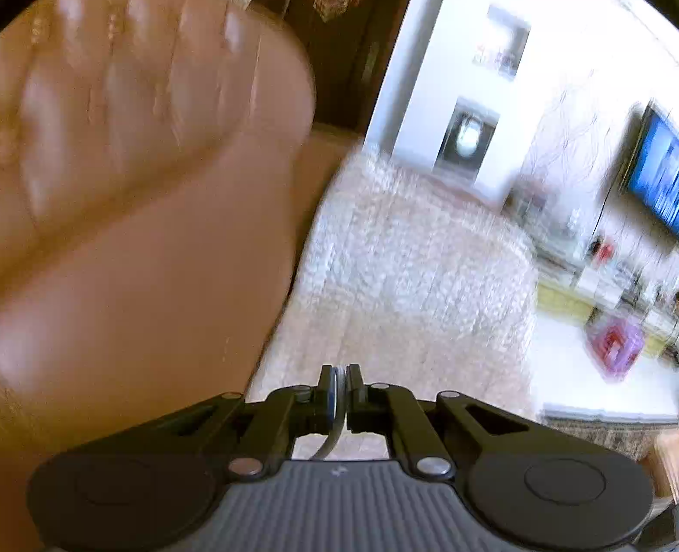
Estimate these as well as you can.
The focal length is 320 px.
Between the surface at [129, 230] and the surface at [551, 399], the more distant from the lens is the surface at [551, 399].
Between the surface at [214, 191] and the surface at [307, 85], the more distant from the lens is the surface at [307, 85].
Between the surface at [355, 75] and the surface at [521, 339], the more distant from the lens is the surface at [355, 75].
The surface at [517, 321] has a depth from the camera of 24.6 inches.
